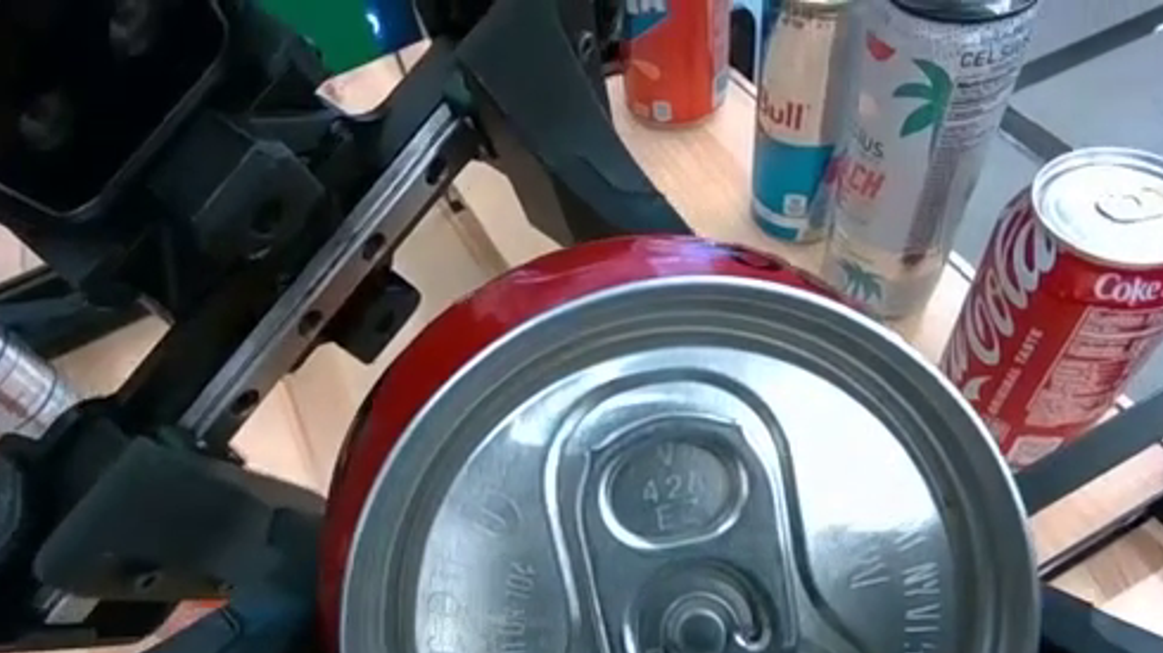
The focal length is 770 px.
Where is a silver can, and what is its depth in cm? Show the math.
Position in the image: (689, 609)
Endpoints: (347, 566), (1031, 562)
Apparent size = √((1031 - 347)² + (566 - 562)²) = 684 px
Actual size ≈ 5.1 cm
Depth = focal length × actual size / apparent size = 770 × 5.1 / 684 = 5.7 cm
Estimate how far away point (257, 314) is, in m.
0.149
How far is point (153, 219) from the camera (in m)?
0.133
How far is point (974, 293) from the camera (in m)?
0.289
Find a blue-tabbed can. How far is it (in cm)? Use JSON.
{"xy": [801, 84], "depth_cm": 34.2}
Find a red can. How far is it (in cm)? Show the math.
Position in the image: (1100, 245)
Endpoints: (992, 233), (1150, 355)
Apparent size = √((1150 - 992)² + (355 - 233)²) = 200 px
Actual size ≈ 6.6 cm
Depth = focal length × actual size / apparent size = 770 × 6.6 / 200 = 25.4 cm
